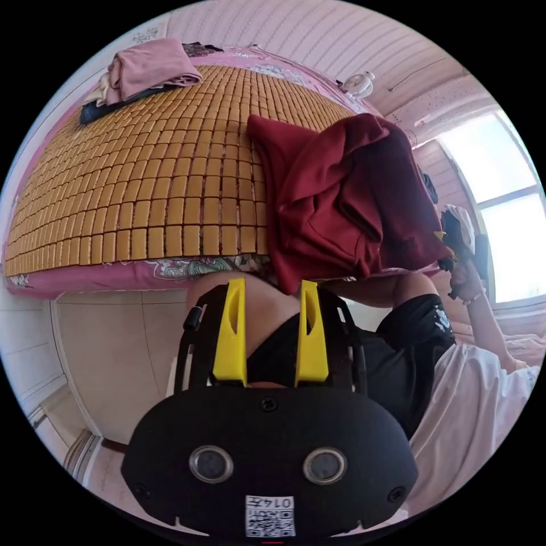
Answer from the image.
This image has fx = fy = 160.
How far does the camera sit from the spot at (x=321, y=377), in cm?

6.0cm

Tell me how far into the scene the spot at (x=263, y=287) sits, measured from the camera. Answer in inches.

8.7in

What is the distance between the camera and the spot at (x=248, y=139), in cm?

22.5cm

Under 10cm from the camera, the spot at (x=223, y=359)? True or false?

true

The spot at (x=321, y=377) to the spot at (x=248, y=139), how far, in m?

0.348m

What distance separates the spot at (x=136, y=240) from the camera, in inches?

6.0in

